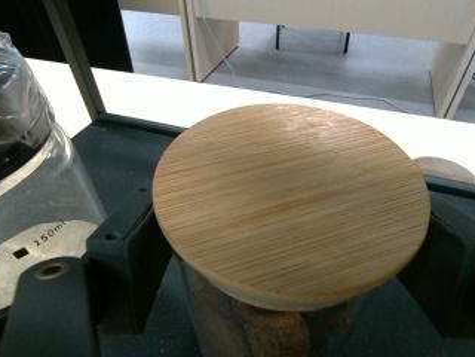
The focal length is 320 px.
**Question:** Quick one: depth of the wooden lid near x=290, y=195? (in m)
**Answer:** 0.065

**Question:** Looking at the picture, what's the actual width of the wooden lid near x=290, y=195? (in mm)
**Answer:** 55

